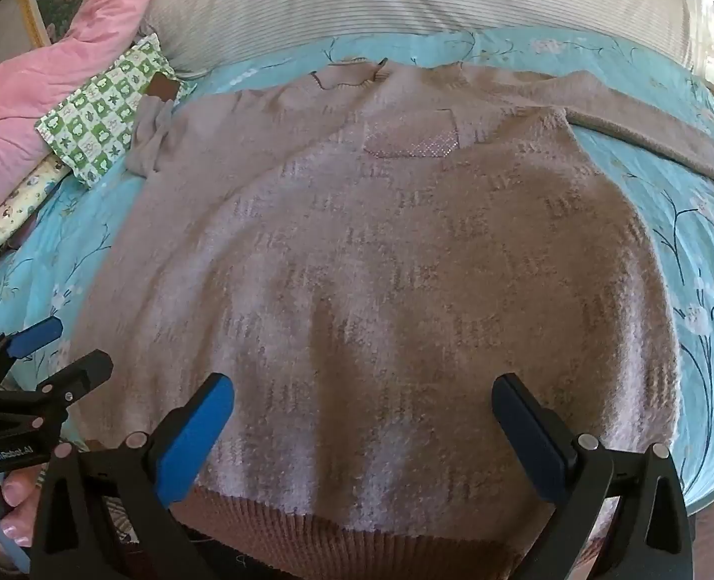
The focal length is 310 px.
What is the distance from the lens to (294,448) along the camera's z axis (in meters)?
0.125

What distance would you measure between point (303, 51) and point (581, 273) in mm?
637

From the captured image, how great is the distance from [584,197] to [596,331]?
0.297 feet

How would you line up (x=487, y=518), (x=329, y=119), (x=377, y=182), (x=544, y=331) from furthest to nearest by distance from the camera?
(x=329, y=119) → (x=377, y=182) → (x=544, y=331) → (x=487, y=518)

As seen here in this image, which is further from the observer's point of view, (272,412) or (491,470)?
(272,412)

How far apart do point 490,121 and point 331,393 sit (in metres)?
0.260

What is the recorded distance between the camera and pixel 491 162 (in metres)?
0.193

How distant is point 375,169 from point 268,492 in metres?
0.214

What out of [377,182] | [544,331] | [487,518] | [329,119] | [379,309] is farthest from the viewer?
[329,119]

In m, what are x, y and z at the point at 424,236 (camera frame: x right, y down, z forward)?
(0.039, -0.031, 0.172)

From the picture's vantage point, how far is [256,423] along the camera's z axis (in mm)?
133

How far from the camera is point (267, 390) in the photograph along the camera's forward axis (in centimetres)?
14.3

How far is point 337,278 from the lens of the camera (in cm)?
16.7

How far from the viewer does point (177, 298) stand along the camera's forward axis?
0.644ft

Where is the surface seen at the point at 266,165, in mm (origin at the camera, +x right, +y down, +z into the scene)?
(-85, -116, 263)

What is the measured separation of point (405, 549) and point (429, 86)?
0.437 meters

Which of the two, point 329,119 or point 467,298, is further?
point 329,119

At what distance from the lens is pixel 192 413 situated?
0.080 meters

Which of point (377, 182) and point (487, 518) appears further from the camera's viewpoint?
point (377, 182)

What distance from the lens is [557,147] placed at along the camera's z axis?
18.1 cm

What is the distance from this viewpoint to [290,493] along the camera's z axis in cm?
11.4

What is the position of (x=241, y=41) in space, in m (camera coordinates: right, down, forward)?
(-0.245, -0.519, 0.454)

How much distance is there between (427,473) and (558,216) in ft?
0.500
